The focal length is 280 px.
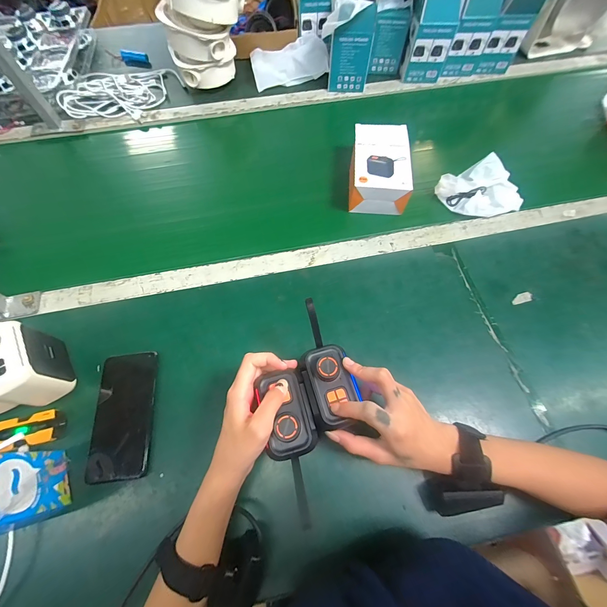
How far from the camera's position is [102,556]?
318 millimetres

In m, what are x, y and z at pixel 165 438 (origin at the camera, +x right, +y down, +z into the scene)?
(-0.178, 0.174, 0.366)

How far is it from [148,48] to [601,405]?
1324 mm

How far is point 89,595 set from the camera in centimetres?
30.7

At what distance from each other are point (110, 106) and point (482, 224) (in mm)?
835

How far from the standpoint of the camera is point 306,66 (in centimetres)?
67.1

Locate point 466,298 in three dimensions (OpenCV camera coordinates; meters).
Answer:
(0.261, -0.008, 0.455)

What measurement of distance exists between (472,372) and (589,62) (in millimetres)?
1012

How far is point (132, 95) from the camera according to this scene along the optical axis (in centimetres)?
66.2

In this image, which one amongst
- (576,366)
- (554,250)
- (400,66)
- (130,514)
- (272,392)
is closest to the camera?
(272,392)

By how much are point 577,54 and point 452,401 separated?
108.2 cm

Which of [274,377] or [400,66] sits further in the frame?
[400,66]

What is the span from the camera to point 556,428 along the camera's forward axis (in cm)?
36.6

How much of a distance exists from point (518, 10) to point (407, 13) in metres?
0.23

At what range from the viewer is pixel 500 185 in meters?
0.54

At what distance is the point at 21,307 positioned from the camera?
44.6 centimetres

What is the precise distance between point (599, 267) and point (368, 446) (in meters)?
0.51

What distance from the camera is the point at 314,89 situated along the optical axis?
2.281ft

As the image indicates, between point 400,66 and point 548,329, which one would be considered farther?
point 400,66

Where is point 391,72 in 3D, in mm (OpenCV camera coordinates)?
(224, -587, 721)

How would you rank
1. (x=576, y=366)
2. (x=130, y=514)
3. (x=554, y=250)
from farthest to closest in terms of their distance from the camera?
(x=554, y=250), (x=576, y=366), (x=130, y=514)

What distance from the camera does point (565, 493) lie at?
0.945 ft

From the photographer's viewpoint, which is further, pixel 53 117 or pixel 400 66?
pixel 400 66
